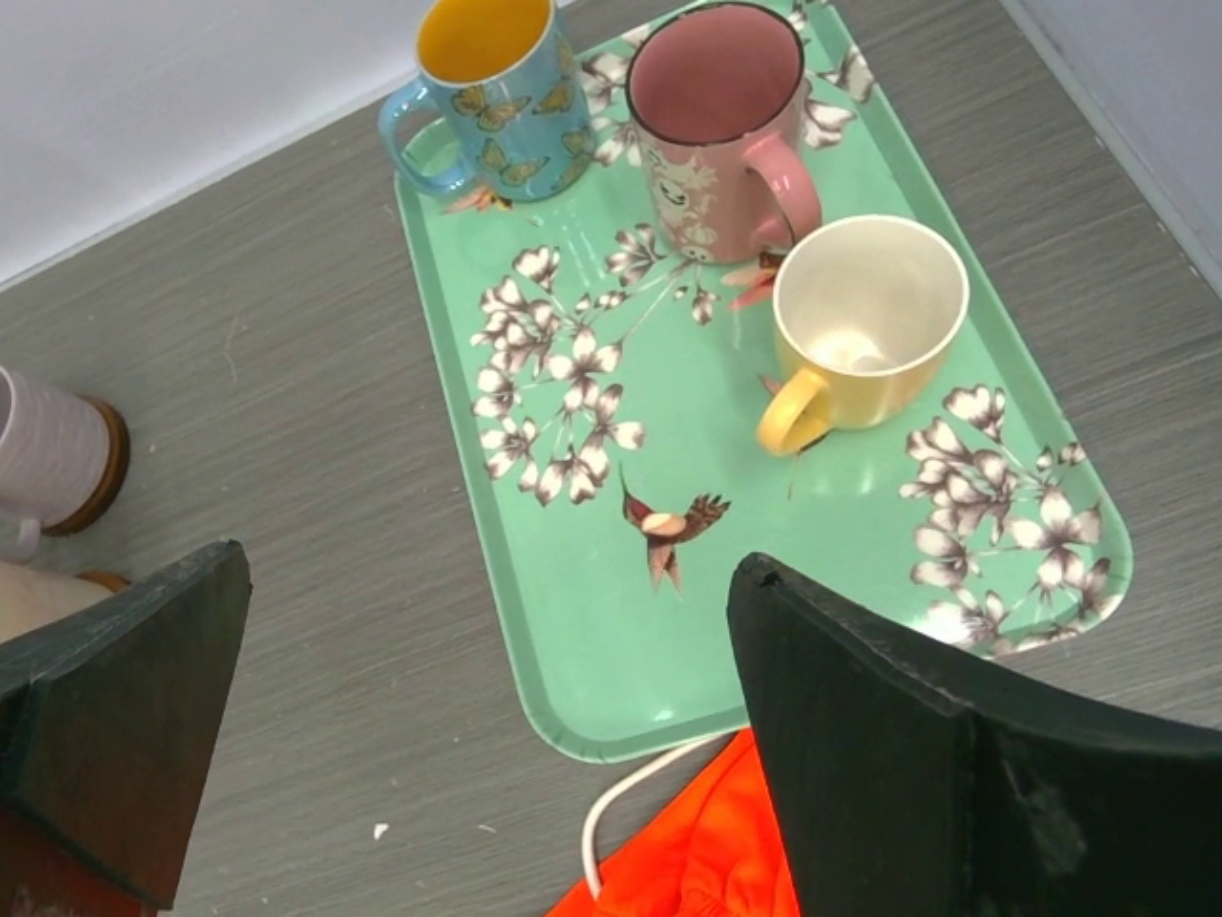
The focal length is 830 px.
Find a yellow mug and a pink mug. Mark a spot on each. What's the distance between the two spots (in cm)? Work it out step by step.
Yellow mug: at (871, 285), depth ≈ 40.7 cm
Pink mug: at (715, 77), depth ≈ 42.4 cm
Gap in the image plane ≈ 13.3 cm
Depth gap = 42.4 - 40.7 = 1.7 cm
Straight-line distance = sqrt(gap in the image plane^2 + depth gap^2) = sqrt(13.3^2 + 1.7^2) = 13.4 cm
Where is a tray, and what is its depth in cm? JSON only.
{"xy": [940, 514], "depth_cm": 42.3}
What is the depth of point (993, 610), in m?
0.40
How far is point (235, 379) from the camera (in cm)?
60.2
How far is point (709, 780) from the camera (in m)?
0.41
